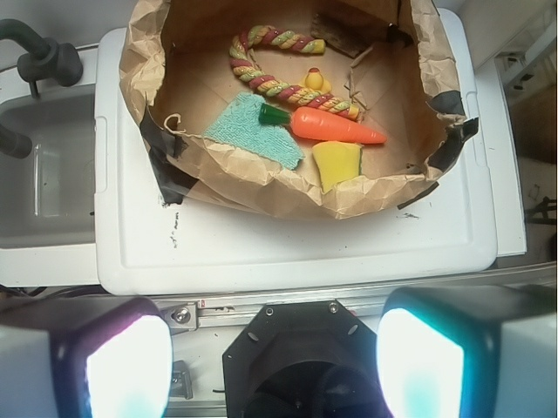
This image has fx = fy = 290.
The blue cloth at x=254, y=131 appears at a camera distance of 28.2 cm.
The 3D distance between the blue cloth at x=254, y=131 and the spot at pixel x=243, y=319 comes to 18.7 cm.
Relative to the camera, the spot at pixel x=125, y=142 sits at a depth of 29.4 cm.
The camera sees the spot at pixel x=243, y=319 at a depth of 28.5 cm.
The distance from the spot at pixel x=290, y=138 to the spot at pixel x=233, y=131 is 5.7 cm.
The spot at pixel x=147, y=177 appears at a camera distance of 29.2 cm.
